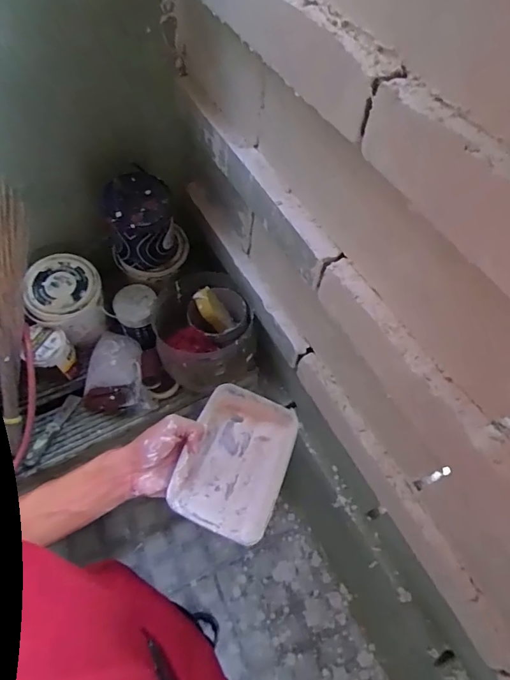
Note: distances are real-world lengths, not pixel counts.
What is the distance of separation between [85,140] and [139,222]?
358mm

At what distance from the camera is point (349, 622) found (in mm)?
1346

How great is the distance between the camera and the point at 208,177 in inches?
44.76

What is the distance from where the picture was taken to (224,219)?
105.7cm

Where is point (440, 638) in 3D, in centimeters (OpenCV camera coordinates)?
(38.1, 61.2, 91.6)

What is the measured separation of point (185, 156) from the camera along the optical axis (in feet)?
3.614

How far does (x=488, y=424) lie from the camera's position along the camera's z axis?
1.838ft

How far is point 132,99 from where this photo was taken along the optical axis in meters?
1.007

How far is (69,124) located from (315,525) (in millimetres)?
1352

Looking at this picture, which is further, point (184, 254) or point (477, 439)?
point (184, 254)

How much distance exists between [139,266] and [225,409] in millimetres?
597

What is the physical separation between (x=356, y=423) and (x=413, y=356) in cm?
28.8

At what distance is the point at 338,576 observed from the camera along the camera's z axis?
139.8 centimetres

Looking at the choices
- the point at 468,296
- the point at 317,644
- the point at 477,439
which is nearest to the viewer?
the point at 477,439

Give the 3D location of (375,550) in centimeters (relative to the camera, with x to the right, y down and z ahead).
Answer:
(26.9, 46.7, 99.2)

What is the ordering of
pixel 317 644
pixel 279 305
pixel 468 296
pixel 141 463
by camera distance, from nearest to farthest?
pixel 141 463
pixel 468 296
pixel 279 305
pixel 317 644

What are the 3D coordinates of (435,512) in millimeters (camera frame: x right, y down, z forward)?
(305, 292, 756)

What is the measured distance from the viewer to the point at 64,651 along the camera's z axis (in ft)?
0.856

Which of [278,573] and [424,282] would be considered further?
[278,573]

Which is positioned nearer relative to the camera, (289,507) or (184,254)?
(184,254)

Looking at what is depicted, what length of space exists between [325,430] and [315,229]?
57.1cm

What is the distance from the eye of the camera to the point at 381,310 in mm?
658

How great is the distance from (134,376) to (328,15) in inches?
31.74
